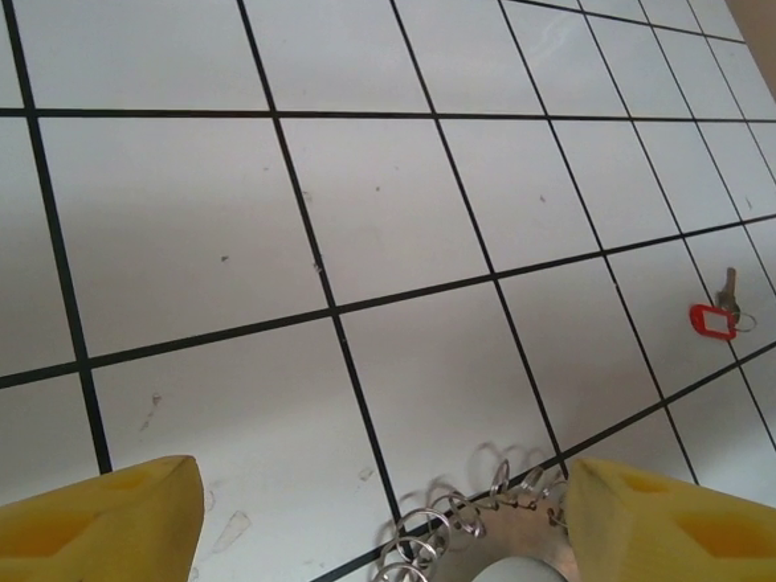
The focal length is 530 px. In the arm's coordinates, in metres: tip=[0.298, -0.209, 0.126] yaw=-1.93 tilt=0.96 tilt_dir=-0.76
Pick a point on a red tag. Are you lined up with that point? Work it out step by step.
Red tag: pixel (713, 322)
Where the gripper would land if it went straight down: (223, 494)
Error right in the picture ≈ 0.332 m
Error up in the picture ≈ 0.119 m
Picture right, in the arm's axes = (cos(yaw), sin(yaw)) = (cos(-1.93), sin(-1.93)) = (-0.352, -0.936)
Picture up, in the arm's axes = (-sin(yaw), cos(yaw)) = (0.936, -0.352)
Move = error right × picture right + error up × picture up = 0.332 × (-0.352, -0.936) + 0.119 × (0.936, -0.352) = (-0.005, -0.353) m
New position = tip + move = (0.298, -0.209) + (-0.005, -0.353) = (0.293, -0.562) m
Length of the move = √((-0.005)² + (-0.353)²) = 0.353 m
Lined up (within 0.02 m)? 0.353 ≥ 0.02, so no
